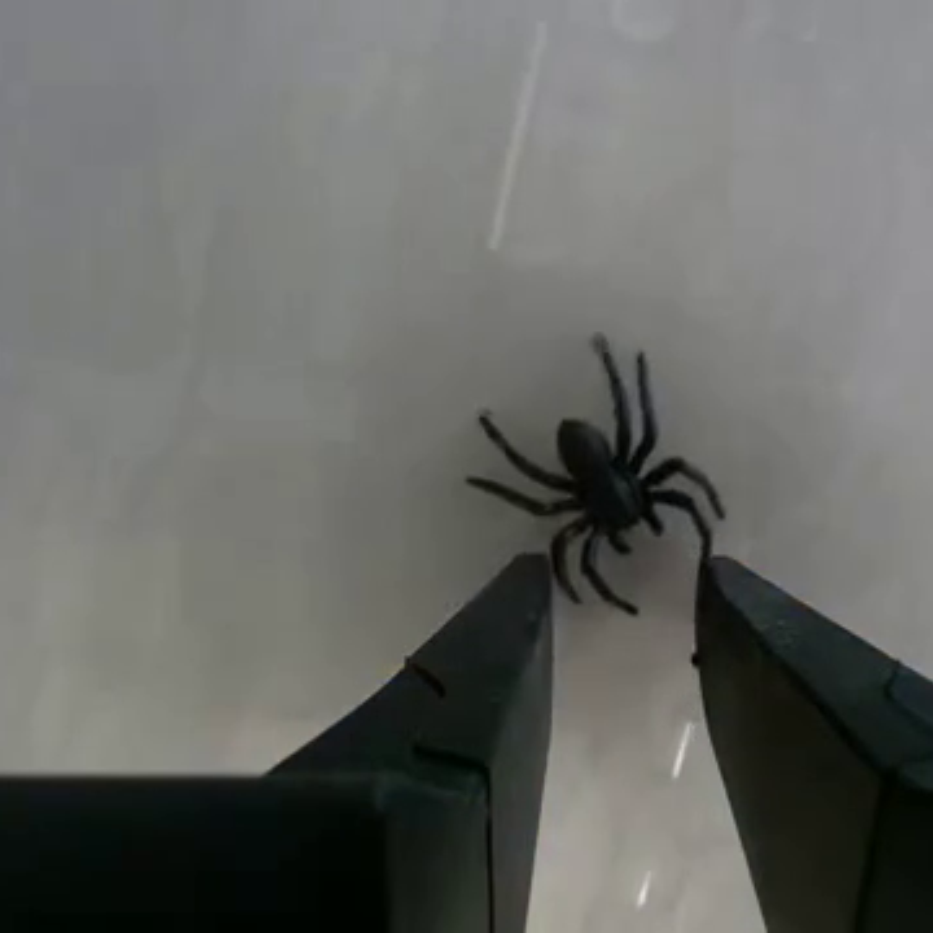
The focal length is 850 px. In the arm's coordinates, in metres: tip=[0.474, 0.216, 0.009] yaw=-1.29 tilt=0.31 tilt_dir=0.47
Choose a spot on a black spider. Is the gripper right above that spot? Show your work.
Black spider: pixel (607, 480)
Going straight down, the gripper lands at: (646, 607)
Error right in the image ≈ -0.005 m
Error up in the image ≈ 0.016 m
Image right, in the arm's axes = (cos(yaw), sin(yaw)) = (cos(-1.29), sin(-1.29)) = (0.277, -0.961)
Image up, in the arm's axes = (-sin(yaw), cos(yaw)) = (0.961, 0.277)
Move = error right × image right + error up × image up = -0.005 × (0.277, -0.961) + 0.016 × (0.961, 0.277) = (0.014, 0.009) m
Goal = tip + move = (0.474, 0.216) + (0.014, 0.009) = (0.488, 0.225) m
Length of the move = √(0.014² + 0.009²) = 0.017 m
Lined up (within 0.02 m)? 0.017 < 0.02, so yes
